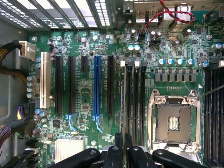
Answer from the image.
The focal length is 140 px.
The CPU socket located at (173, 123) sits 21 centimeters from the camera.
Pixel (210, 112) sits 20 centimeters from the camera.
The depth at pixel (166, 95) is 21 centimeters.
Pixel (111, 16) appears at a camera distance of 18 centimeters.
The picture puts pixel (96, 121) at a depth of 20 centimeters.
